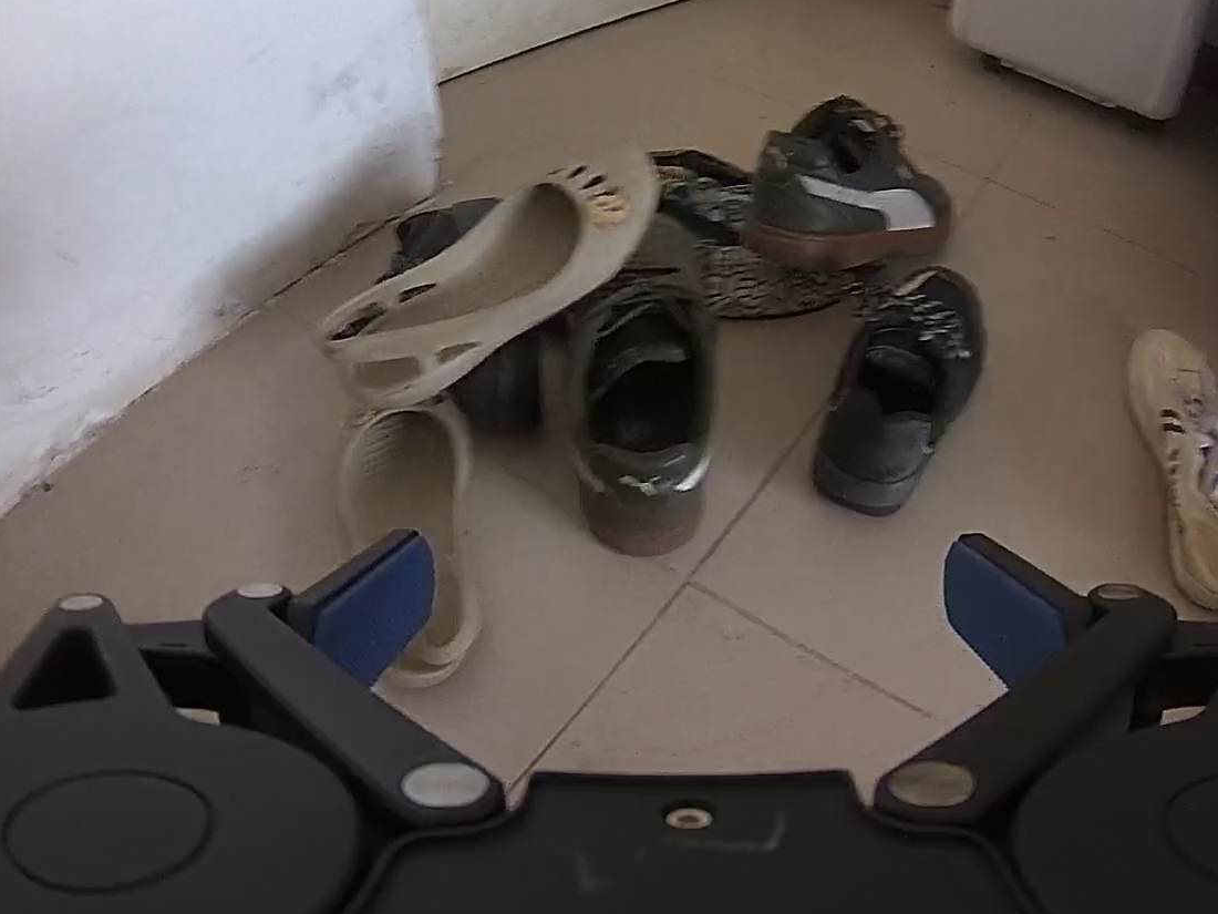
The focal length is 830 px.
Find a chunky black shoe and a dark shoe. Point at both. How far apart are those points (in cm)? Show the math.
Chunky black shoe: pixel (642, 335), depth: about 50.9 cm
Dark shoe: pixel (912, 365), depth: about 52.2 cm
Difference in the image plane: about 17.4 cm
Depth difference = 52.2 - 50.9 = 1.3 cm
Total distance = sqrt(difference in the image plane^2 + depth difference^2) = sqrt(17.4^2 + 1.3^2) = 17.4 cm
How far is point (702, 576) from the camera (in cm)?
50.1
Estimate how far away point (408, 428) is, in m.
0.53
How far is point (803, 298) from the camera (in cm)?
66.9
